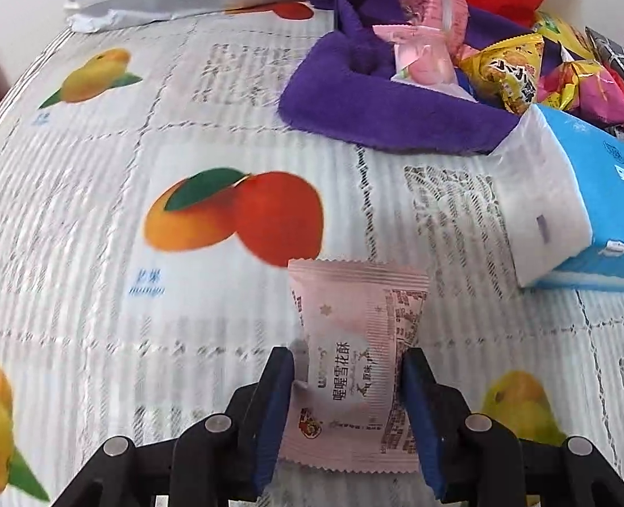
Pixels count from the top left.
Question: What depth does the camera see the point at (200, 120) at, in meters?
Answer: 0.182 meters from the camera.

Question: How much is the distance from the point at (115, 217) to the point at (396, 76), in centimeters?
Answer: Looks like 16.1 centimeters.

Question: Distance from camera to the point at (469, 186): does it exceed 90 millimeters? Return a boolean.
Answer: True

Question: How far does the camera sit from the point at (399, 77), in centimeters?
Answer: 16.9 centimeters.

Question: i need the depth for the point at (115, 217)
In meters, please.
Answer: It's about 0.149 meters away.

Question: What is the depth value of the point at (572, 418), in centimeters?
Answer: Estimated at 12.0 centimeters.

